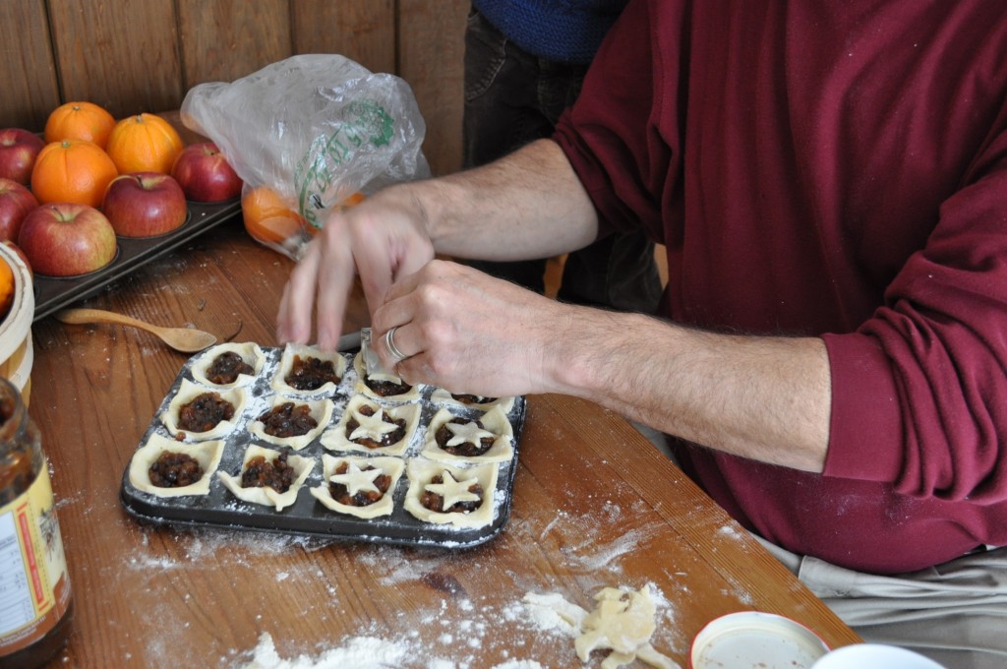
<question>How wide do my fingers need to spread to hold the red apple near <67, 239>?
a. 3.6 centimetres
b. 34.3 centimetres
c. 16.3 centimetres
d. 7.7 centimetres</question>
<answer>d</answer>
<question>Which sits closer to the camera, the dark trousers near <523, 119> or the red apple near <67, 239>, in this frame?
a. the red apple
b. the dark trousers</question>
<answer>a</answer>
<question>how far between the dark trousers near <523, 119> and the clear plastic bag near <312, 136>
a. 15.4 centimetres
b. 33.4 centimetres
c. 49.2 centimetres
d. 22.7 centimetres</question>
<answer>b</answer>
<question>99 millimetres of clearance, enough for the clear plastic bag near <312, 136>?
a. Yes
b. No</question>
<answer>b</answer>
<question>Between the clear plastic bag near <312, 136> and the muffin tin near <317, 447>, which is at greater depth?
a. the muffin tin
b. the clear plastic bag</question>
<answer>b</answer>
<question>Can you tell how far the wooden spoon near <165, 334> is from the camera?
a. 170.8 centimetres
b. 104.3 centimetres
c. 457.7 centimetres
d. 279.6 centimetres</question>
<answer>b</answer>
